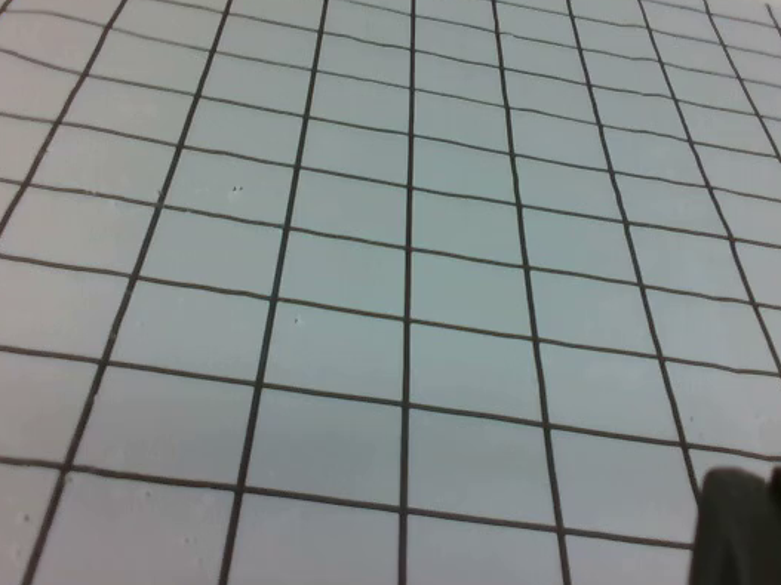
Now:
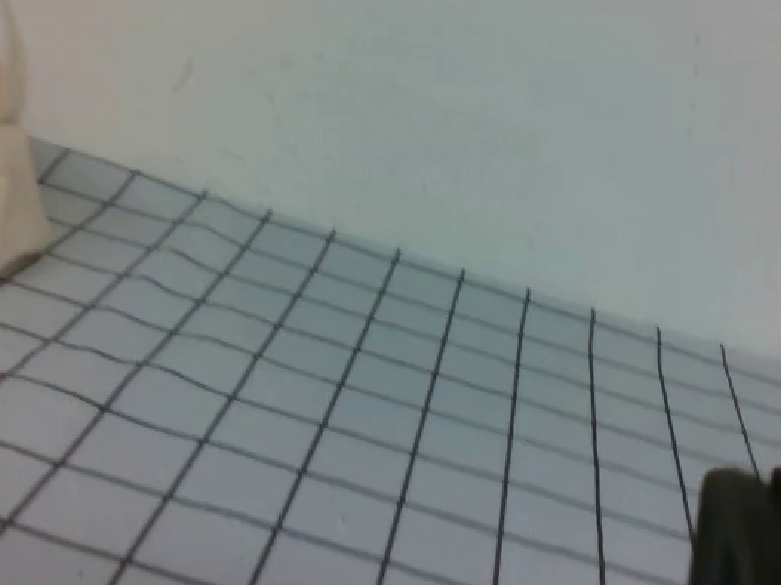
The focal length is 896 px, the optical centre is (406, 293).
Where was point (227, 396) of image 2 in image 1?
[78, 75]
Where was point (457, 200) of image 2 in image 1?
out of view
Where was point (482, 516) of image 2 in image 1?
[385, 164]
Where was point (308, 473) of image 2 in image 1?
[186, 141]
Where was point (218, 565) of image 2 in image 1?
[95, 239]
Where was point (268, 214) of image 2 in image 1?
out of view
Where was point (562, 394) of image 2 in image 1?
[463, 38]
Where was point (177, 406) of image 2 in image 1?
[18, 86]
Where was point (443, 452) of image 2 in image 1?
[337, 107]
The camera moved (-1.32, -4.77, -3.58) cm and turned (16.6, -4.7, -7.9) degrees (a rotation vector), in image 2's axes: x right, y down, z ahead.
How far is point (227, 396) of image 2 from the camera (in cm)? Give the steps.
In image 1: (78, 75)
Lens distortion: small
Without the rotation = (78, 75) rotated by (-16.6, 4.7, 7.9) degrees = (182, 305)
Parallax in y = 305 - 396 = -91 px
Pixels from centre = 305 - 293 = 12 px
Depth = (focal length × move down - pixels from centre × move ahead) / parallax = (896 × (-4.77) - 12 × (-3.58)) / (-91) = (-4273.92 - (-42.96)) / (-91) = -4230.96 / (-91) = 46.5 cm
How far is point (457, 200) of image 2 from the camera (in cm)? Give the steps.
In image 1: out of view, so can't triangulate
Estimated depth ≈ 63.4 cm
